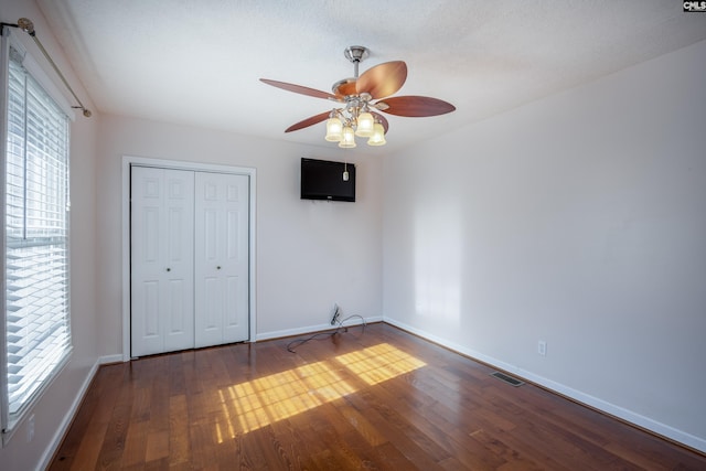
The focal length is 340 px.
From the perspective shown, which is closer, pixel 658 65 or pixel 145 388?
pixel 658 65

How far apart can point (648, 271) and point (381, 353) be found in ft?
7.95

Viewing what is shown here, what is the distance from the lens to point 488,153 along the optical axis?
338 cm

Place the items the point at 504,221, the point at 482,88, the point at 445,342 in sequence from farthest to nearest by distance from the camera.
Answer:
1. the point at 445,342
2. the point at 504,221
3. the point at 482,88

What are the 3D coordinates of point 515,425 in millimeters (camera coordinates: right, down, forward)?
(1111, 1295, 2307)

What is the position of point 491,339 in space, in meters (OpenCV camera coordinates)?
(1.37, 1.03, 3.34)

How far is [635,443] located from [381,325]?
3.00m

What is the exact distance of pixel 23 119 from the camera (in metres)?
1.65

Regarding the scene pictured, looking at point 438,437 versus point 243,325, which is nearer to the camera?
point 438,437

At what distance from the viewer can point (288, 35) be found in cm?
201

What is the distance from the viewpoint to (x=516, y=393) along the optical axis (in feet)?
9.06

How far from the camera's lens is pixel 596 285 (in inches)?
100

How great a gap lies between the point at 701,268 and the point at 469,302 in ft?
6.04

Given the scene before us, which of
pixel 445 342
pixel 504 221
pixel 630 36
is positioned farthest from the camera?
pixel 445 342

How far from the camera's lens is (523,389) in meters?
2.82

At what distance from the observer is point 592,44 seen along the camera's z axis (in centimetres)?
207

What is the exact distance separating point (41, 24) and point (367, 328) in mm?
4185

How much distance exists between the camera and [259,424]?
2.32 m

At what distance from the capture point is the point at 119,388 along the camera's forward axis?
2.84 meters

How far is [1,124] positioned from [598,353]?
12.3ft

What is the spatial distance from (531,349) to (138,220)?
4.02 metres

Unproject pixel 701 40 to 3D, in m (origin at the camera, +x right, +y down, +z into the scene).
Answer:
(2.10, -1.18, 2.04)

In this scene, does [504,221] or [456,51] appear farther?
[504,221]
